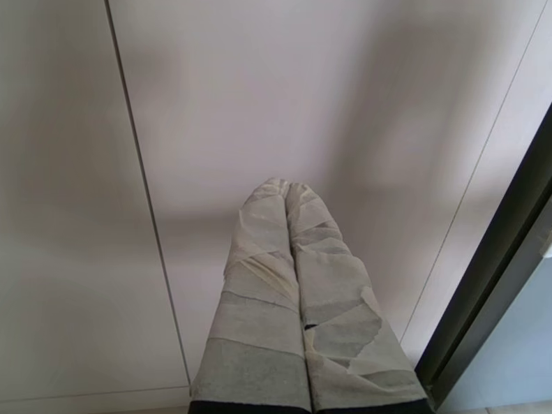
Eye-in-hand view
What is the depth value of the point at <467, 45>?
54.0 cm.
Depth estimate for the point at <315, 82>, please.
53.9 cm.
Could you estimate how far the point at <248, 61> is from the camera?
50.4 cm.
The point at <24, 236> or the point at <51, 32>, farther from camera?
The point at <24, 236>.
Which one is less deep in the scene, the point at <216, 238> or the point at <50, 130>?
The point at <50, 130>.
Please estimate how far the point at <24, 236> lies from the point at <315, 82>.
44.6 cm.
Tell me how far it is between the point at <467, 45> and the point at <216, 238>.
41.0 cm.
